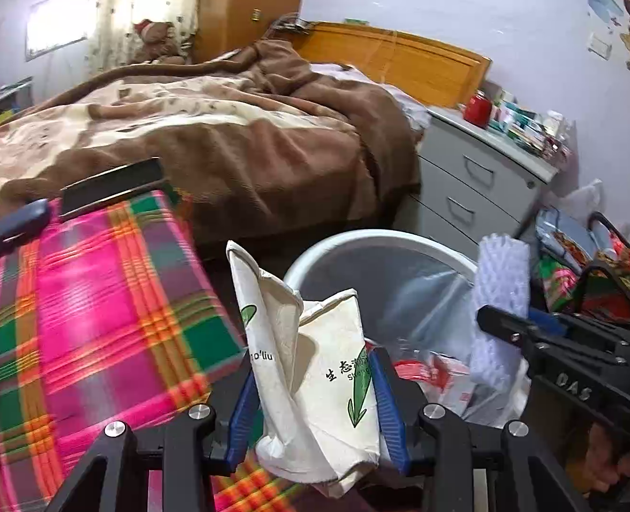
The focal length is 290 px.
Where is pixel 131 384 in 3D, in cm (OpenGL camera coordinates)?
(-12.4, -8.3, -15.5)

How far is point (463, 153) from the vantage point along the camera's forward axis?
0.69 meters

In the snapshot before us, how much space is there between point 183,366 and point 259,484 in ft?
0.30

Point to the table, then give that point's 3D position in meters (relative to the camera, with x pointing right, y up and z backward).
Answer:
[83, 316], at (-0.189, -0.045, -0.181)

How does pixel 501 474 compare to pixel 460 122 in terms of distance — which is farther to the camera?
pixel 460 122

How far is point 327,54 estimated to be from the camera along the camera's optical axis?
1.35 metres

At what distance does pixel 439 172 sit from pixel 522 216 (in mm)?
270

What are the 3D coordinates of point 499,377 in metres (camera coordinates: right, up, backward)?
(0.133, -0.085, -0.168)

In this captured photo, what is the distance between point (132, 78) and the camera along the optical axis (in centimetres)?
99.4

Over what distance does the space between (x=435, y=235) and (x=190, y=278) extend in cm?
79.6

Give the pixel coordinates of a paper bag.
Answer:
[317, 374]

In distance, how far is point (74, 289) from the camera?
19.7 centimetres

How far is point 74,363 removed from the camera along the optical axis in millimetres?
151

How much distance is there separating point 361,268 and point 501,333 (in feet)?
0.56

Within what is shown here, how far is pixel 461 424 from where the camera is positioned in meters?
0.06

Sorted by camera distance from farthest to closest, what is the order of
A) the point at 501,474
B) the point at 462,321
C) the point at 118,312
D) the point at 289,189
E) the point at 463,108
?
1. the point at 463,108
2. the point at 289,189
3. the point at 462,321
4. the point at 118,312
5. the point at 501,474

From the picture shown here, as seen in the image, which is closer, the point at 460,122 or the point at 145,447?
the point at 145,447

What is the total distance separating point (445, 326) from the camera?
0.31 m

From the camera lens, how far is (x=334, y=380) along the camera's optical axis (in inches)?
4.12
